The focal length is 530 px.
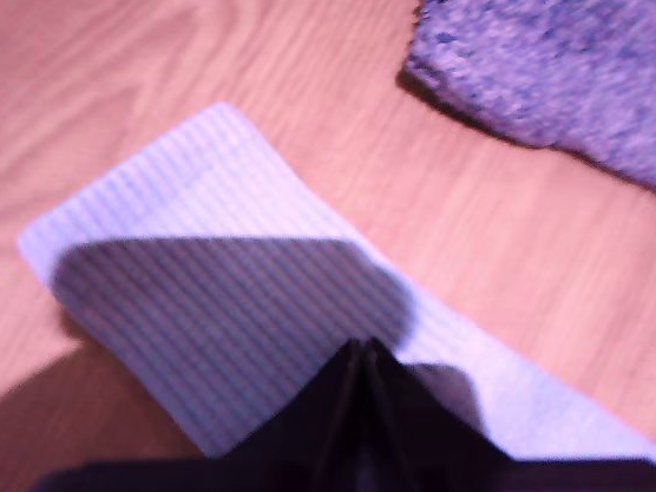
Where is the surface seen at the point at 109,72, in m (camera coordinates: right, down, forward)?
(-0.070, -0.055, 0.173)

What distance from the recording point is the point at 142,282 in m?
0.141

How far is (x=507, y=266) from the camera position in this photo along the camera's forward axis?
144 mm

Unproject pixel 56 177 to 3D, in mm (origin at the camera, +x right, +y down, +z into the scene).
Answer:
(-79, -20, 159)

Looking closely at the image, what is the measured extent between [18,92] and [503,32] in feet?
0.494

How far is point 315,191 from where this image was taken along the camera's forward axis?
15.4 cm

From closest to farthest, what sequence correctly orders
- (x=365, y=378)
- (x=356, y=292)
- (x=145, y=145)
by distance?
1. (x=365, y=378)
2. (x=356, y=292)
3. (x=145, y=145)

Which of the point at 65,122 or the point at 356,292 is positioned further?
the point at 65,122

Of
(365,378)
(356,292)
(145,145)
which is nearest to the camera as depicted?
(365,378)

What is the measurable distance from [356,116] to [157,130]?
61 millimetres

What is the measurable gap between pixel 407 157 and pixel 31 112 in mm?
116

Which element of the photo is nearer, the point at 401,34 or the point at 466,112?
the point at 466,112

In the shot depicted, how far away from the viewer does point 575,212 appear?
0.149 meters

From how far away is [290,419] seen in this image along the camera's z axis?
92mm

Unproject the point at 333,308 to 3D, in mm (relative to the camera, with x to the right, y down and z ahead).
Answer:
(1, 16, 138)

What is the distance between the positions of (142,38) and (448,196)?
0.113 meters

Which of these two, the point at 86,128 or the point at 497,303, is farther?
the point at 86,128

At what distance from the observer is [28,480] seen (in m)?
0.129

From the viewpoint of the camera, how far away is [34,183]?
15.9 centimetres

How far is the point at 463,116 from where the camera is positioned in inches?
6.38

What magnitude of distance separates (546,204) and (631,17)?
6.2 centimetres

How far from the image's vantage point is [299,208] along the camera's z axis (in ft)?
0.486

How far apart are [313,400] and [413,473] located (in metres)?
0.028
